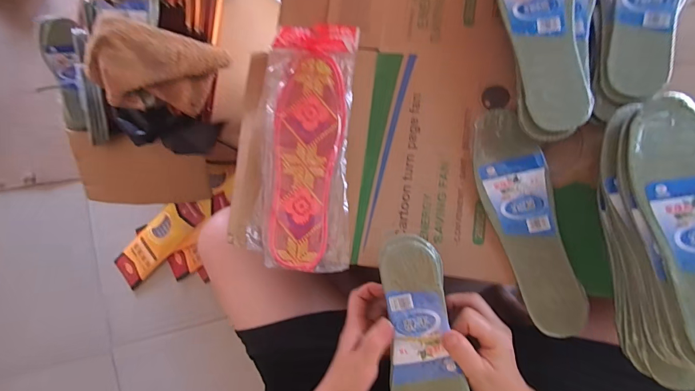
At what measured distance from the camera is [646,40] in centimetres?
39.1

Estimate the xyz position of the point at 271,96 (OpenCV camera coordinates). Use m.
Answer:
(-0.096, -0.124, 0.468)

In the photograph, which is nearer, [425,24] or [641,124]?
[641,124]

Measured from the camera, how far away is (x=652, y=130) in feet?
1.16

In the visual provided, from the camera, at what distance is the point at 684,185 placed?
1.121 ft

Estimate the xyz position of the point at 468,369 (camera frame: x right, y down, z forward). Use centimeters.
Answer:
(11.9, 17.0, 36.3)

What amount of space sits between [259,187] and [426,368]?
10.75 inches

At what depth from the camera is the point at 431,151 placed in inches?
17.97

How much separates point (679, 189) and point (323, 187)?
1.144 ft

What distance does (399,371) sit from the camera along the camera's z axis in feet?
1.25

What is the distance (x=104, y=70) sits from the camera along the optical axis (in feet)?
1.93

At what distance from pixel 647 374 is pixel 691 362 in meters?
0.04

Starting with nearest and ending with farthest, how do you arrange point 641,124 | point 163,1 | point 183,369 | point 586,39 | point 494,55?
point 641,124
point 586,39
point 494,55
point 163,1
point 183,369

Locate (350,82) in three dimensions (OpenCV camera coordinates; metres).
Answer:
(0.003, -0.139, 0.456)

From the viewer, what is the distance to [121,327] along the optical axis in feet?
3.33

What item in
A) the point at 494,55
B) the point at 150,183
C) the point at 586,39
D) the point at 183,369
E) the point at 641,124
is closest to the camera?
the point at 641,124

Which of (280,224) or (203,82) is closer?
(280,224)

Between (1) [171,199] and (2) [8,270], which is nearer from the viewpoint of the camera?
(1) [171,199]

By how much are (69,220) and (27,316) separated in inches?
12.14

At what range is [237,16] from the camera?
76.8 cm

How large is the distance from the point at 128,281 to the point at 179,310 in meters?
0.16

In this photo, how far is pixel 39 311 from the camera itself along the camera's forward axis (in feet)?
3.54

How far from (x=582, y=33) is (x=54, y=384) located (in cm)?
140.8
